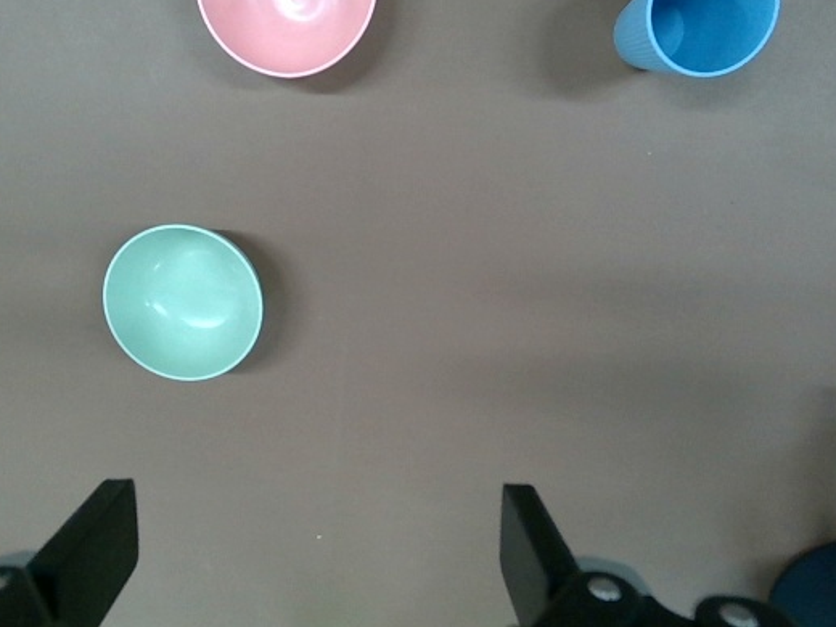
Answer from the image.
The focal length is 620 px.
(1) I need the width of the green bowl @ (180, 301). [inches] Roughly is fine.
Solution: To fit around the green bowl @ (180, 301), the fingers should spread 5 inches.
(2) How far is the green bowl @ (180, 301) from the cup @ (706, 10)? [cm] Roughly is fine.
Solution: Going straight from the green bowl @ (180, 301) to the cup @ (706, 10) covers 49 centimeters.
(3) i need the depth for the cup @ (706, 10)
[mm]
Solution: In camera coordinates, the cup @ (706, 10) has a depth of 458 millimeters.
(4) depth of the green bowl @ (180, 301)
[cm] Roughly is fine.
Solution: The green bowl @ (180, 301) sits 57 centimeters from the camera.
